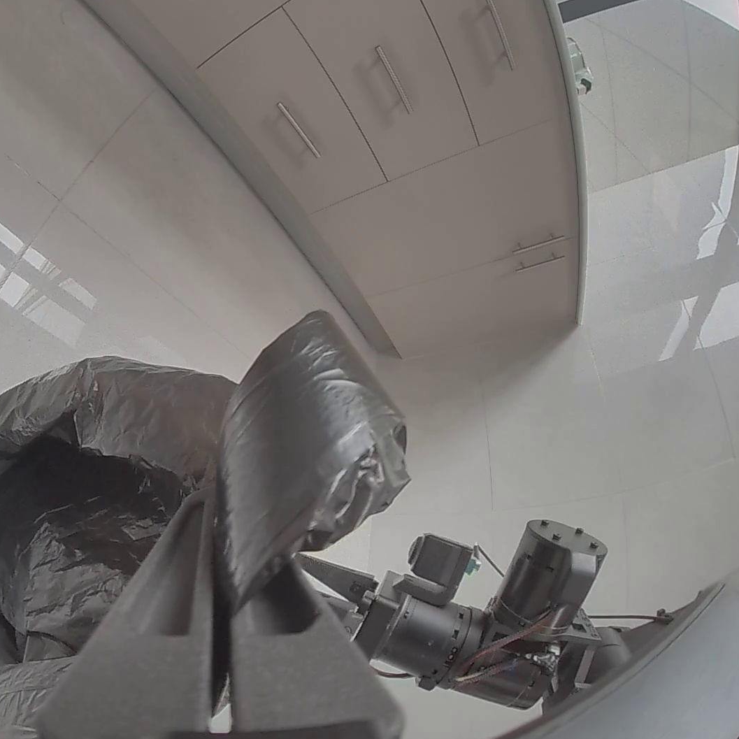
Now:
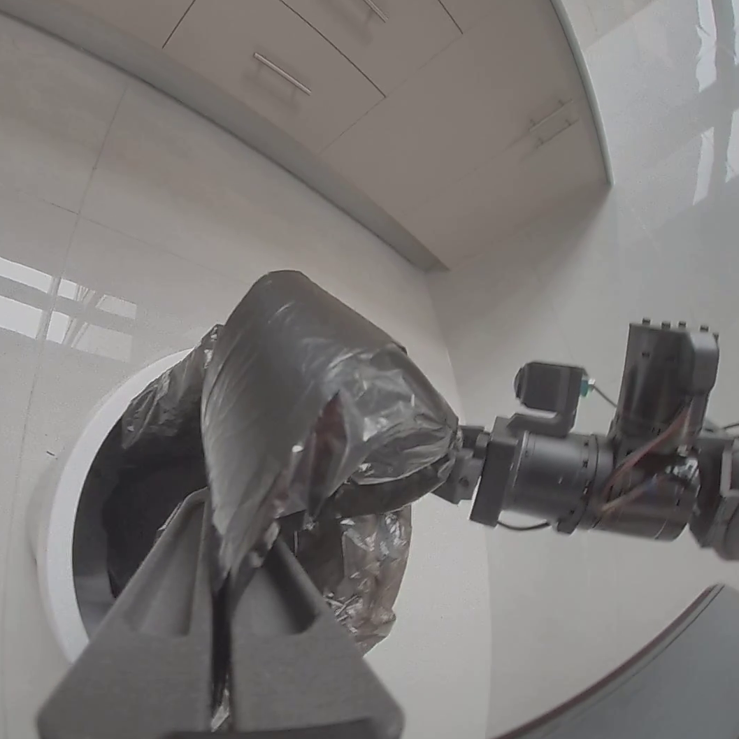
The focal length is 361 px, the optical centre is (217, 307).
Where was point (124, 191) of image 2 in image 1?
[111, 193]
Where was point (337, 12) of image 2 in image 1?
[368, 90]
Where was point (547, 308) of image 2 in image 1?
[481, 421]
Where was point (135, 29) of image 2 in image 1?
[177, 43]
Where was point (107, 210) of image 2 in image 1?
[88, 206]
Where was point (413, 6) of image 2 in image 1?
[441, 107]
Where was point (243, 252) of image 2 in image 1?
[206, 285]
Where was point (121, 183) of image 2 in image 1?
[111, 184]
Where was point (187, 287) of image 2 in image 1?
[140, 301]
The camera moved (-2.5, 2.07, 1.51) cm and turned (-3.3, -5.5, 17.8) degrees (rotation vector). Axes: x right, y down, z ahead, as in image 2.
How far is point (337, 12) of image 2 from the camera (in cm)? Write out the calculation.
Same point in image 1: (368, 90)
Lens distortion: too large to triangulate
Depth ≈ 55.1 cm
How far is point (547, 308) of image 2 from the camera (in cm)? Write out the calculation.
Same point in image 1: (481, 421)
Lens distortion: too large to triangulate
Depth ≈ 89.6 cm
